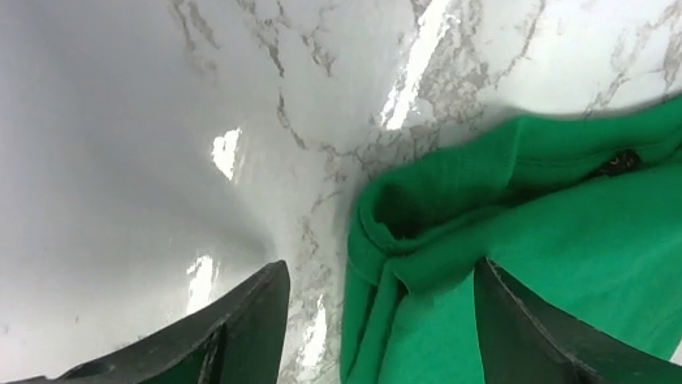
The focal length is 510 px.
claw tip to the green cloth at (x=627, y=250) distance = 8.9 centimetres
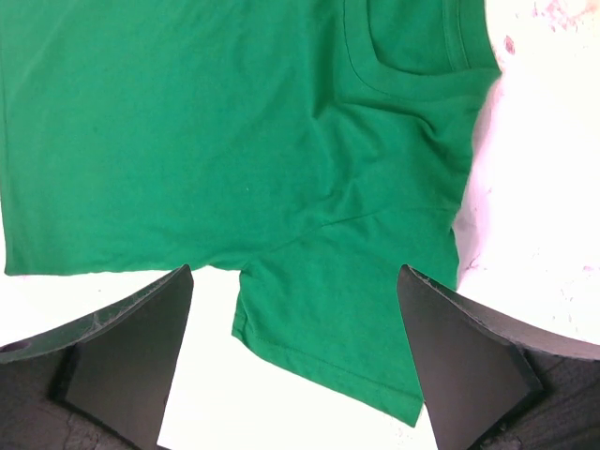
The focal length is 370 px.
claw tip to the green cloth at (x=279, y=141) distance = 18.2 centimetres
